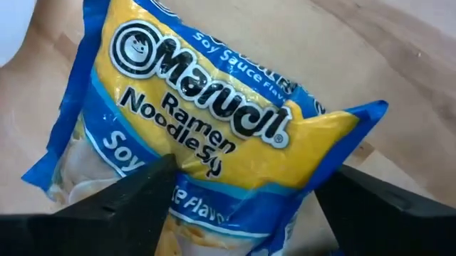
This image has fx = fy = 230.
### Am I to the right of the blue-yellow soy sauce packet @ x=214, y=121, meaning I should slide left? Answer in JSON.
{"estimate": true}

